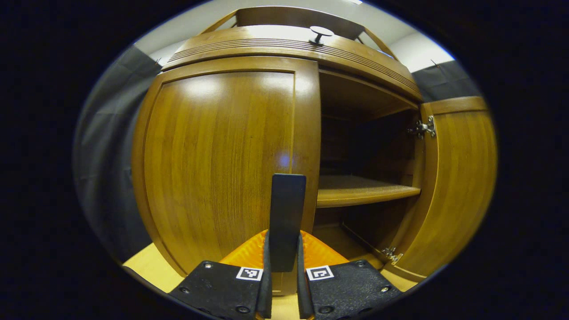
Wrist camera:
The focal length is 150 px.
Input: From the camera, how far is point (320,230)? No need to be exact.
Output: 51 centimeters
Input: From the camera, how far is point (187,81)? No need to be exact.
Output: 13 centimeters
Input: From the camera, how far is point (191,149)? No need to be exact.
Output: 13 centimeters
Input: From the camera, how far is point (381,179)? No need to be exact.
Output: 34 centimeters
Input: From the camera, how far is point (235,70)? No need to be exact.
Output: 13 centimeters
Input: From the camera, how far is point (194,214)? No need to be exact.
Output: 14 centimeters
